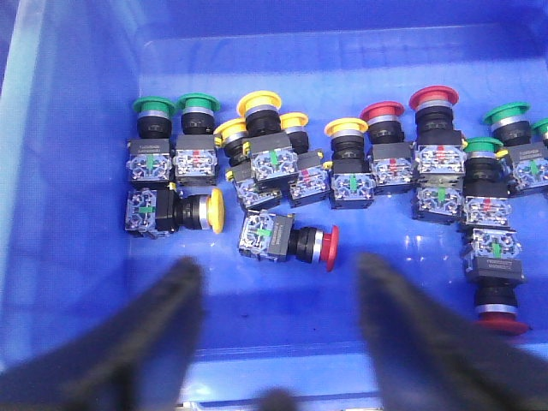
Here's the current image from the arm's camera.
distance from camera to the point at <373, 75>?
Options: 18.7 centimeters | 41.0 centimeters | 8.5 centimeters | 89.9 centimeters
41.0 centimeters
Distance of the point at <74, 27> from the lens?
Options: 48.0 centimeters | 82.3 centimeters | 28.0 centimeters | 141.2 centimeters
28.0 centimeters
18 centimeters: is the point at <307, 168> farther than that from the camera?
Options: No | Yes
Yes
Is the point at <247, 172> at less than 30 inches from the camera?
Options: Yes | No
Yes
